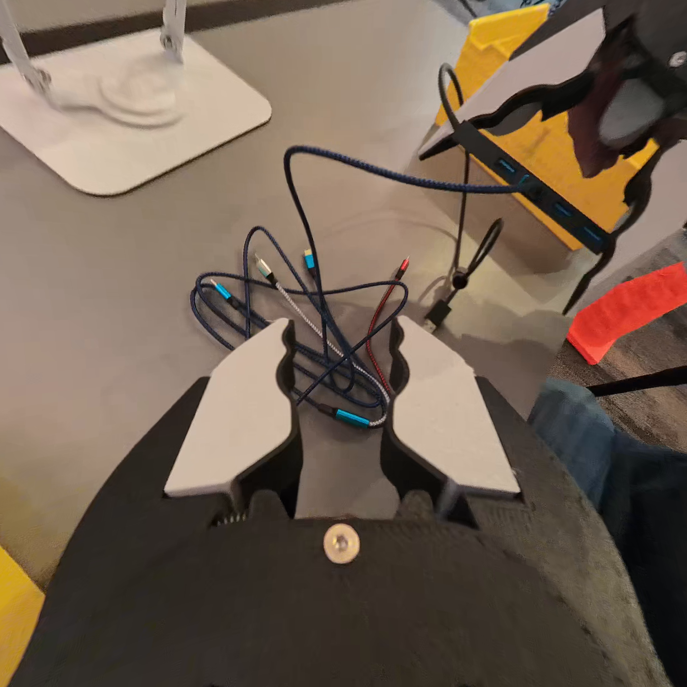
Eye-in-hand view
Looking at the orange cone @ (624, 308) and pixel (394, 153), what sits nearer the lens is pixel (394, 153).
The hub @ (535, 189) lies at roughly 16.1 cm from the camera.
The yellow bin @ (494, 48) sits 31.3 cm from the camera.
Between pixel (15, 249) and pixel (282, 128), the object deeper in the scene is pixel (282, 128).
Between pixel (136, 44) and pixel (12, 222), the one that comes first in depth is pixel (12, 222).
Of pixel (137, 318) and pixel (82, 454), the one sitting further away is pixel (137, 318).
